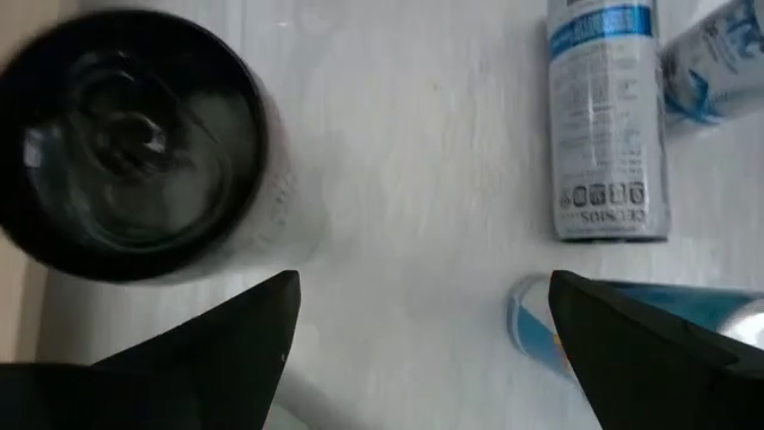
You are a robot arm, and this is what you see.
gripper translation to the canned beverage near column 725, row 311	Right 0.090 meters / down 0.008 meters / forward 0.000 meters.
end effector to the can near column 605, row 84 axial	0.114 meters.
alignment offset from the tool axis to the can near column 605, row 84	Right 0.104 meters / up 0.053 meters.
